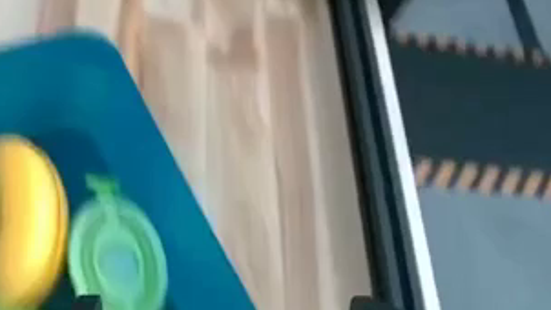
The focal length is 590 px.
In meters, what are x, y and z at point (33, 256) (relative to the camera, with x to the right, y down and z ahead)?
(-0.114, 0.047, 0.267)

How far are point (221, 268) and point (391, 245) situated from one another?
127mm

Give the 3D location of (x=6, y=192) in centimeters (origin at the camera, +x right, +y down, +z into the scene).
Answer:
(-13.3, 1.8, 27.9)

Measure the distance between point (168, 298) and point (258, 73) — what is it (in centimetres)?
17.6

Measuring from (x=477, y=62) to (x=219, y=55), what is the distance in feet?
5.202

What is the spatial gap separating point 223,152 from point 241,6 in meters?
0.129

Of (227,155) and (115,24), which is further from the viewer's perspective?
(115,24)

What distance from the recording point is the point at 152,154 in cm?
29.2

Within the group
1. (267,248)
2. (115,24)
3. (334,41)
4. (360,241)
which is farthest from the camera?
(334,41)

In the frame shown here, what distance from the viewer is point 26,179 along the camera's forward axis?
282mm

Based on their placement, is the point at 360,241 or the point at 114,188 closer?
the point at 114,188

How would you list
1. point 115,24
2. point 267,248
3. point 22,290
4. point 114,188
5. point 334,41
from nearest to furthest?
point 22,290
point 114,188
point 267,248
point 115,24
point 334,41

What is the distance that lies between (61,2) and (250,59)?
133mm

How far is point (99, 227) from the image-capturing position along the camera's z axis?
28.7 centimetres

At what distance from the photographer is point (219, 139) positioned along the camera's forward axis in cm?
37.5

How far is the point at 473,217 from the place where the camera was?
1573 millimetres

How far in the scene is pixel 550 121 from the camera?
5.986 feet

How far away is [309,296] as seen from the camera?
335 millimetres

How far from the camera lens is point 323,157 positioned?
0.393 m

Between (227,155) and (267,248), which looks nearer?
(267,248)

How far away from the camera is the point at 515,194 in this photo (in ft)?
5.462

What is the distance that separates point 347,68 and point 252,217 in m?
0.139

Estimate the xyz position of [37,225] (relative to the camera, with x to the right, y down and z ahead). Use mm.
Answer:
(-114, 33, 272)
